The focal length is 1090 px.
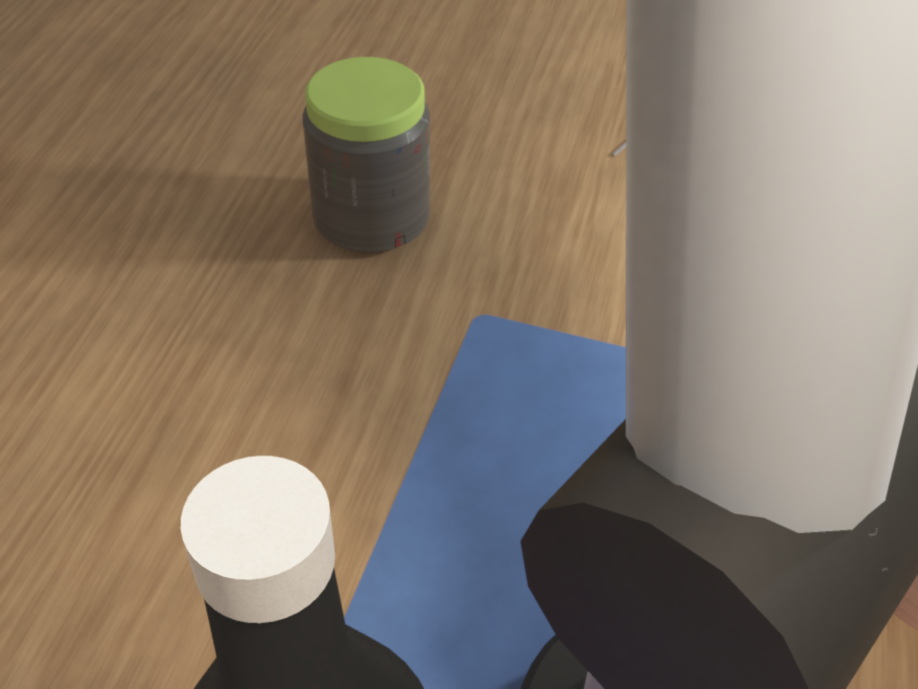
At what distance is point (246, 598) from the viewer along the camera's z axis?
0.714ft

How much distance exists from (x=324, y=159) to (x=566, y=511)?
408 millimetres

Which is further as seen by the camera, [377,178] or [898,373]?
[377,178]

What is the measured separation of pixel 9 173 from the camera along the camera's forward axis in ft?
2.538

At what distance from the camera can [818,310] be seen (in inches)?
9.58

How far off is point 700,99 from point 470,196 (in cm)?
54.9

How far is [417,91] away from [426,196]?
0.075 meters

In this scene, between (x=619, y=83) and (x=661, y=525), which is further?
(x=619, y=83)

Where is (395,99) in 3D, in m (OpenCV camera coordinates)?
(-0.038, -0.149, 0.662)

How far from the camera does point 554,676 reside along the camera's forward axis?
1.586ft

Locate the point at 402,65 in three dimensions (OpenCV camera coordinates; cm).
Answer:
(-3.6, -17.5, 68.7)

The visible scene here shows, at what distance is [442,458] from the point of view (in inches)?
23.94

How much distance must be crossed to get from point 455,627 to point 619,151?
40.3cm

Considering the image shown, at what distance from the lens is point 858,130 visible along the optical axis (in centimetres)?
21.3

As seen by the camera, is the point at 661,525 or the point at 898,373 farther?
the point at 661,525

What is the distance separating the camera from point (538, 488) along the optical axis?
595mm

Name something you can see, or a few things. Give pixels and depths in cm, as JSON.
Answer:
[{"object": "jar", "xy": [368, 153], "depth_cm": 65.8}]

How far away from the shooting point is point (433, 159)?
31.25 inches
